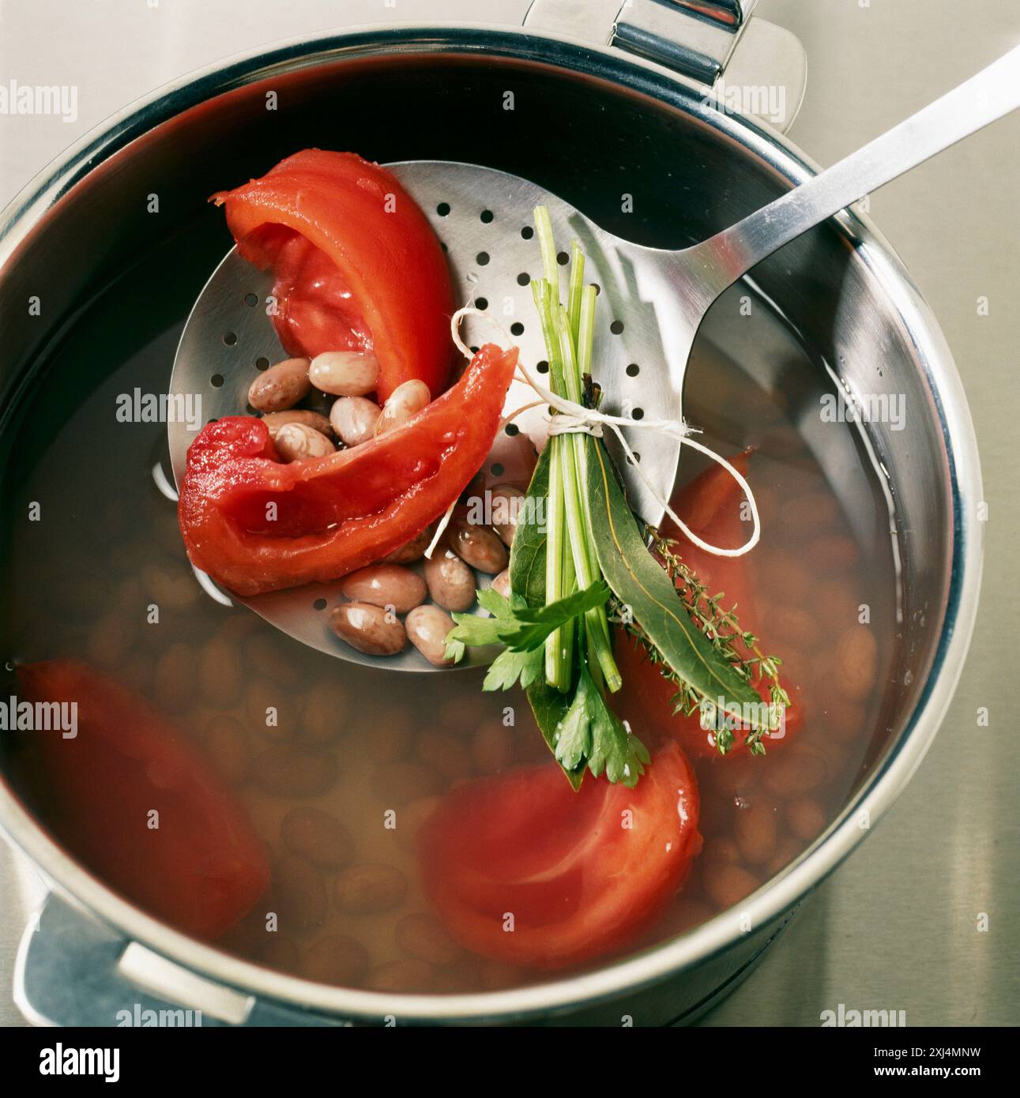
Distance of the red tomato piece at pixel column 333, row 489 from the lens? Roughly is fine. 323 mm
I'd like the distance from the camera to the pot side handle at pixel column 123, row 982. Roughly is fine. 307 mm
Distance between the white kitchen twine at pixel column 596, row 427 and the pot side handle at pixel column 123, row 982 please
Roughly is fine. 144 mm
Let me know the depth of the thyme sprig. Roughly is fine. 308 mm
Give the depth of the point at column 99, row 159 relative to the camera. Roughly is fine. 316 mm
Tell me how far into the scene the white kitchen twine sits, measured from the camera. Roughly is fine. 323 mm
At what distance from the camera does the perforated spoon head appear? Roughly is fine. 348 mm
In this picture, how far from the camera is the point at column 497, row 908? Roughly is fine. 318 mm
